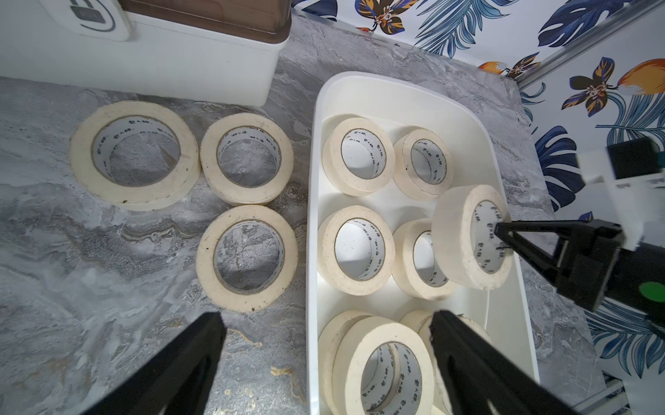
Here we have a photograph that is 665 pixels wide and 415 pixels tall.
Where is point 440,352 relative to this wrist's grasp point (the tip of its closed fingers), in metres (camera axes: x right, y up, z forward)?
(0.047, -0.011, 0.001)

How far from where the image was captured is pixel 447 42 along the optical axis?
55.7 cm

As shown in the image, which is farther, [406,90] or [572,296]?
[406,90]

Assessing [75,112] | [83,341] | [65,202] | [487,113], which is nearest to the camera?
[83,341]

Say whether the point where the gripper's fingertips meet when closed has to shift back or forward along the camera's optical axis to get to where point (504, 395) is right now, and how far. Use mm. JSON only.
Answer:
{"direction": "back", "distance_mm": 34}

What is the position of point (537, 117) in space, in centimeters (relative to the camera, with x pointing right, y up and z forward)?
(60.8, 20.7, 67.2)

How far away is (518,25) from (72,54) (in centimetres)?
78.5

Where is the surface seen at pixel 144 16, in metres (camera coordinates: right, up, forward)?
(-0.155, 0.142, 0.197)

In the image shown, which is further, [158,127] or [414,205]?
[414,205]

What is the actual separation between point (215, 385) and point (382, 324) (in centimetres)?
19.7

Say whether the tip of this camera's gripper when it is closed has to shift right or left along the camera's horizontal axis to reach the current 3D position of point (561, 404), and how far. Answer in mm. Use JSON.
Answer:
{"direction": "right", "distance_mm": 55}

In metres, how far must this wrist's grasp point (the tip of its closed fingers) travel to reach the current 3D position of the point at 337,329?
0.22

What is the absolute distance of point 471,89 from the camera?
0.57 metres

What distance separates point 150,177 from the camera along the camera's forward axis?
0.939ft

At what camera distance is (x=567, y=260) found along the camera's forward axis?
10.19 inches

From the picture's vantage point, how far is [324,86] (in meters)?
0.30

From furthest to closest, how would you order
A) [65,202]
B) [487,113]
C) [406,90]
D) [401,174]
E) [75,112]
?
[487,113] → [401,174] → [406,90] → [75,112] → [65,202]

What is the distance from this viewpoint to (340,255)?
34.8cm

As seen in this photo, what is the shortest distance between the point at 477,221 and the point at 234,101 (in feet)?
1.20

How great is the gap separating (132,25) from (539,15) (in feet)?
2.43

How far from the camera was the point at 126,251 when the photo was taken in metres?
0.26

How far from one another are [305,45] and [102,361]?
488mm

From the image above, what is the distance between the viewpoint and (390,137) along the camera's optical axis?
1.439ft

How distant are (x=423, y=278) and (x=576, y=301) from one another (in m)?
0.17

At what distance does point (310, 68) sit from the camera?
1.354 ft

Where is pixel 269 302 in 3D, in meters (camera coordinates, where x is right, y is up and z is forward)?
(-0.066, -0.115, 0.266)

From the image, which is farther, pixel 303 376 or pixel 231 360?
pixel 303 376
